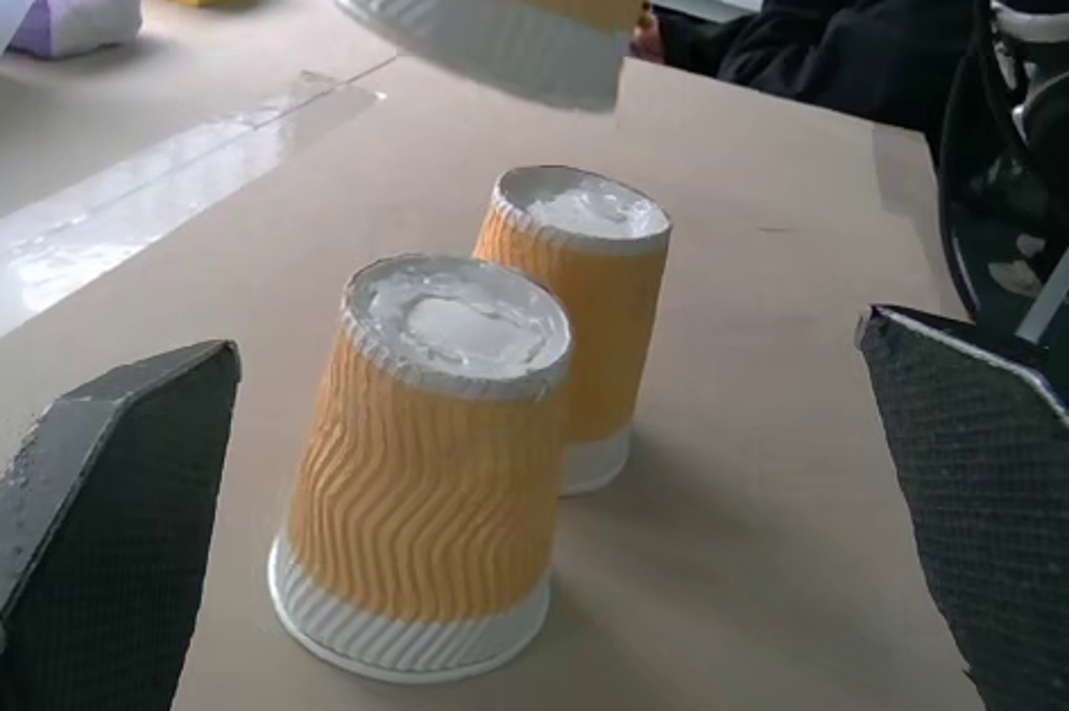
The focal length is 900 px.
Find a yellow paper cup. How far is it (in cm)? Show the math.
Location: (411, 553)
Edges: (398, 680), (444, 259)
Apparent size = sqrt((444 - 398)^2 + (680 - 259)^2) = 424 px
Real size: about 10.0 cm
Depth = focal length * real size / apparent size = 900 * 10.0 / 424 = 21.2 cm
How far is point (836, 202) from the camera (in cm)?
55.2
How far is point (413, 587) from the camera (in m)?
0.204
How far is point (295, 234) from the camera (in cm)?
39.1
